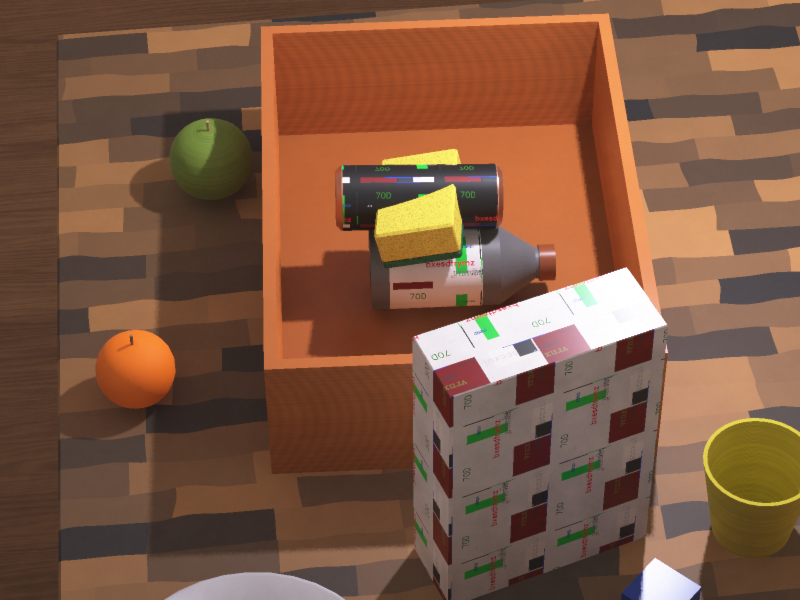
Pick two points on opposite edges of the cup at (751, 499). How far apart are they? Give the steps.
True span: about 10.4 cm
Edges: (751, 418), (751, 557)
Span in pixels = 557 - 418 = 139 px
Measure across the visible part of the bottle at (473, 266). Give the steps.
True span: about 15.2 cm
Edges: (370, 270), (555, 263)
Span in pixels = sqrt((555 - 370)^2 + (270 - 263)^2) = 185 px
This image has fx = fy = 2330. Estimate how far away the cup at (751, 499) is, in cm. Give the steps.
Depth = focal length * true span / span in pixels = 2330 * 10.4 / 139 = 174.3 cm
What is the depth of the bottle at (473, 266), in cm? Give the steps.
Depth = focal length * true span / span in pixels = 2330 * 15.2 / 185 = 191.4 cm
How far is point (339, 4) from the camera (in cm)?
347.5
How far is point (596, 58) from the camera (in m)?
2.030
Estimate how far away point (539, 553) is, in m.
1.719
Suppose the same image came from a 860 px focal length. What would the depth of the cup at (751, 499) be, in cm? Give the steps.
Depth = focal length * true span / span in pixels = 860 * 10.4 / 139 = 64.3 cm
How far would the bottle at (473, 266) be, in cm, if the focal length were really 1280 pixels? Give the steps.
Depth = focal length * true span / span in pixels = 1280 * 15.2 / 185 = 105.2 cm
